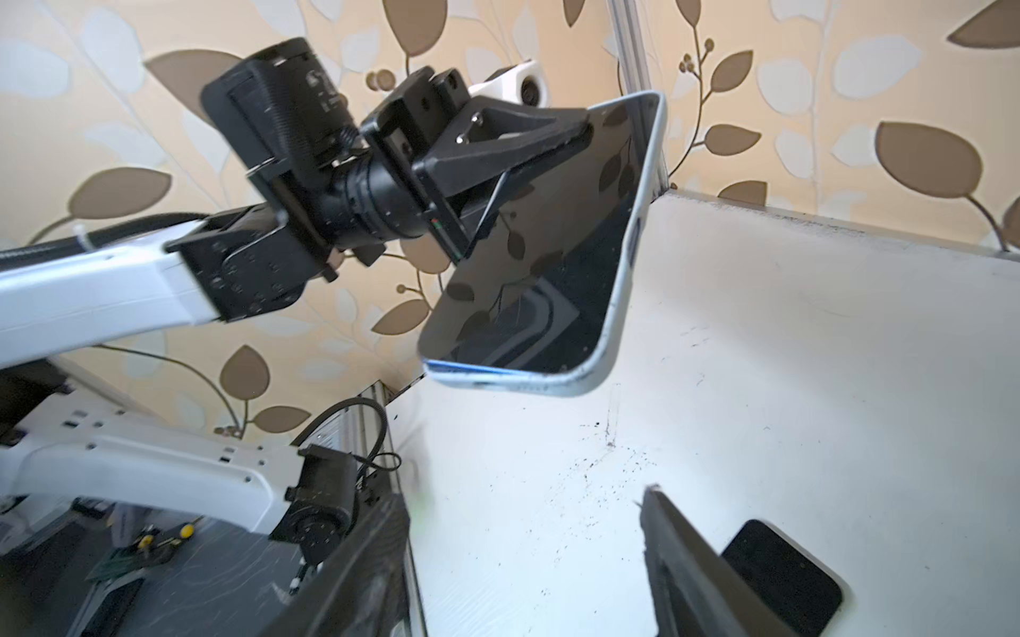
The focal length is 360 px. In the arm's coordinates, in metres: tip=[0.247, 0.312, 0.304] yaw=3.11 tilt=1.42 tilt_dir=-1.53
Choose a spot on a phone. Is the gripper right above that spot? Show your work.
Phone: at (522, 328)
Where the gripper would land: below the picture
Offset right in the picture ≈ 0.011 m
Offset up in the picture ≈ 0.043 m
Picture right, in the arm's axes = (cos(yaw), sin(yaw)) = (cos(3.11), sin(3.11)) = (-1.000, 0.032)
Picture up, in the arm's axes = (-sin(yaw), cos(yaw)) = (-0.032, -1.000)
Move = offset right * picture right + offset up * picture up = 0.011 * (-1.000, 0.032) + 0.043 * (-0.032, -1.000) = (-0.012, -0.043) m
Goal = tip + move = (0.247, 0.312) + (-0.012, -0.043) = (0.235, 0.269) m
Length of the move = sqrt((-0.012)^2 + (-0.043)^2) = 0.045 m
Lined up (within 0.02 m)? 0.045 >= 0.02, so no
